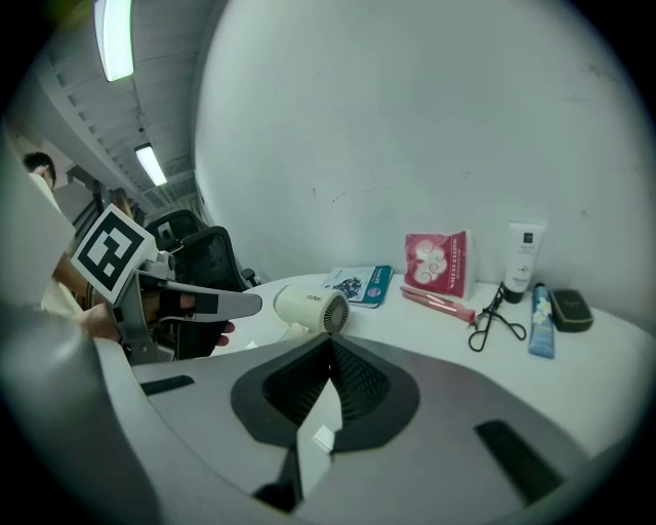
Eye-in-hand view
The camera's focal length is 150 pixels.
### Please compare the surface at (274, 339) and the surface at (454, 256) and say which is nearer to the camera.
surface at (454, 256)

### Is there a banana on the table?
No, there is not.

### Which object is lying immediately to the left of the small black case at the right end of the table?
A blue tube is lying immediately to the left of the black case.

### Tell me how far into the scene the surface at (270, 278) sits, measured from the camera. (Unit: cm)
102.7

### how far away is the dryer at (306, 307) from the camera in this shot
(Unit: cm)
20.3

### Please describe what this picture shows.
A wide-angle view from a gripper shows a white table against a pale wall, holding various personal care items, with another gripper bearing a black-and-white marker and a person at the left.

